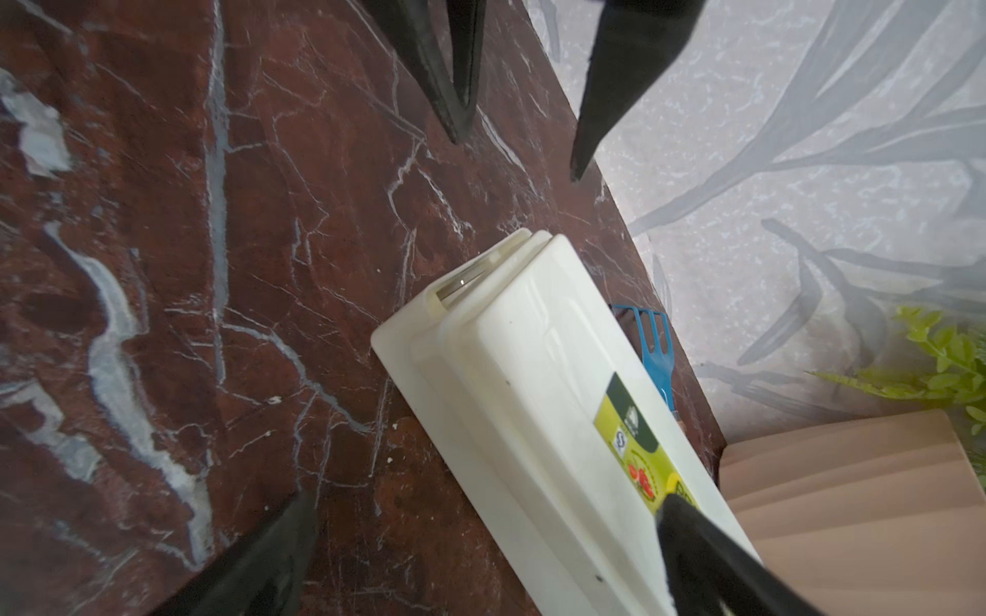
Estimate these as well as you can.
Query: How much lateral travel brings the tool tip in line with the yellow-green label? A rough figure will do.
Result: 0.06 meters to the right.
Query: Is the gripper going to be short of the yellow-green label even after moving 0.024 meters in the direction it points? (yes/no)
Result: Yes.
